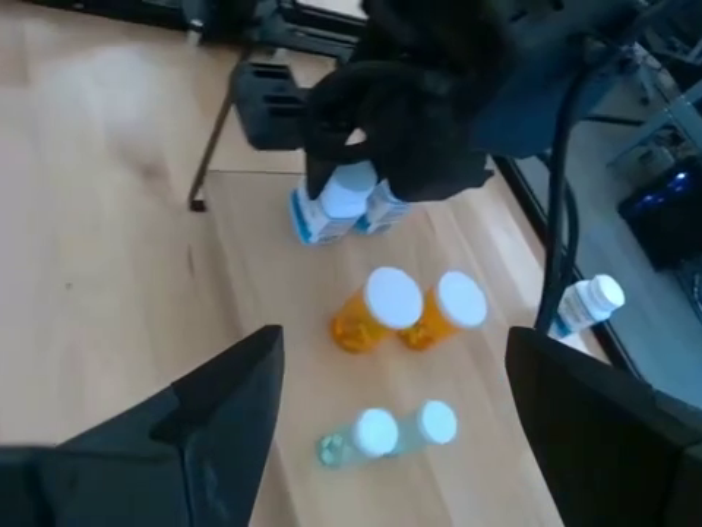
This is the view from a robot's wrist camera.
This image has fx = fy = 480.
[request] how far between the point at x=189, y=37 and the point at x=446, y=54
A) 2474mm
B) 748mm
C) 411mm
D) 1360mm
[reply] C)
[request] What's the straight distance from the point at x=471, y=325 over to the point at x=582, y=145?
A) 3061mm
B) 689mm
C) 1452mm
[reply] A)
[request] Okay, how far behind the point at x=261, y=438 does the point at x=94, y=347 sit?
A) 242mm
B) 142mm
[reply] A)
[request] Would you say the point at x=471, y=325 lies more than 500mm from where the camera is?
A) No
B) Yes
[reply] A)
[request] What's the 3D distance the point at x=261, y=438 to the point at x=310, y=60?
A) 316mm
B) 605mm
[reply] B)
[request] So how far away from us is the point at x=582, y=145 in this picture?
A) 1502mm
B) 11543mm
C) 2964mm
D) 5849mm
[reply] C)
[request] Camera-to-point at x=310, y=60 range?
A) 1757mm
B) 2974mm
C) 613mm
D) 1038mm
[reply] C)
